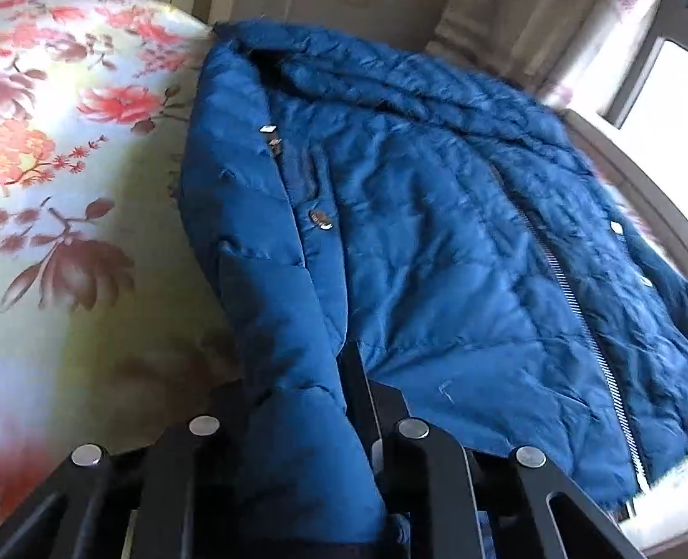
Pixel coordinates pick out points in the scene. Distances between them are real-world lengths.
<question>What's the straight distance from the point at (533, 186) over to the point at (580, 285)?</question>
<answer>About 13.3 cm.</answer>
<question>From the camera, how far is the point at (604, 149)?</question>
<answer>Around 63.7 cm.</answer>
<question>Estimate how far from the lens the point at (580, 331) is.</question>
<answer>20.8 cm or so.</answer>
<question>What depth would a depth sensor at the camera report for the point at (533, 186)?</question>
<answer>Around 33.4 cm.</answer>
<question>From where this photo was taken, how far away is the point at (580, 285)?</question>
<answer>I'd estimate 24.0 cm.</answer>
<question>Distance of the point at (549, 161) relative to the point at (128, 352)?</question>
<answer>About 48.1 cm, straight-line.</answer>
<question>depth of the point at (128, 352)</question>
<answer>That's 14.5 cm.</answer>
